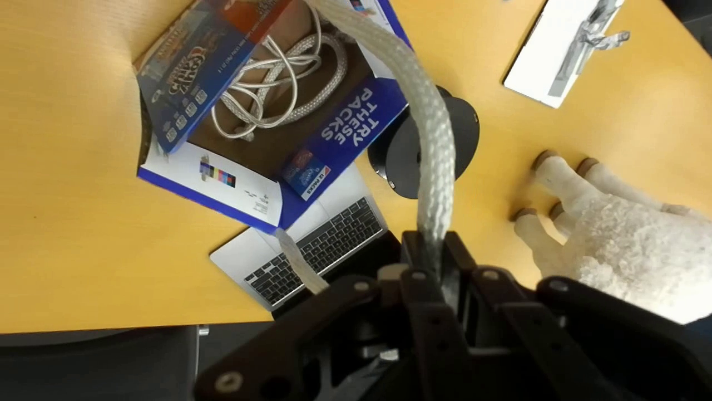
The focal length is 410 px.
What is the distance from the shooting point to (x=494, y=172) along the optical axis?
92.7cm

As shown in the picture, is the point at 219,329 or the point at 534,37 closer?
the point at 534,37

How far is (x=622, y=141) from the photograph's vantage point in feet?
3.59

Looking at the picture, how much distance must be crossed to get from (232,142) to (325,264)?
1.120ft

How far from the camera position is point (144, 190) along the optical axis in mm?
594

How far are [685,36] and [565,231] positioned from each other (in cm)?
53.7

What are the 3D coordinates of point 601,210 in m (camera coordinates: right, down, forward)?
(0.467, 0.015, 0.784)

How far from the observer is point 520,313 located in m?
0.10

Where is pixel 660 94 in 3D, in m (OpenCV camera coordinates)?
(0.782, -0.279, 1.055)

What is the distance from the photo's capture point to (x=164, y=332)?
786 mm

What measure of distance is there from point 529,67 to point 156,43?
25.63 inches

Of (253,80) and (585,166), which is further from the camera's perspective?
(585,166)

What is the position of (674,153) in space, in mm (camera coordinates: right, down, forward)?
(973, -150, 1255)

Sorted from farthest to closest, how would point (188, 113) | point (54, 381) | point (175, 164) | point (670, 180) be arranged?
point (670, 180), point (54, 381), point (175, 164), point (188, 113)

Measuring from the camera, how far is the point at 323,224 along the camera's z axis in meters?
0.77

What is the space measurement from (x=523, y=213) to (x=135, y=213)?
873mm

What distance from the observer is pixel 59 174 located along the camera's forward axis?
53.3 cm

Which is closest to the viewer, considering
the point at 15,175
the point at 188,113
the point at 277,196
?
the point at 188,113

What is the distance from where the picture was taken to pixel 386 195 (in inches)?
31.76

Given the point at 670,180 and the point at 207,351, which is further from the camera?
the point at 670,180

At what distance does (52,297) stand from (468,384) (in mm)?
735

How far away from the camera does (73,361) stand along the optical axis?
757mm

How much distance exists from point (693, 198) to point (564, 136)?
0.93 metres
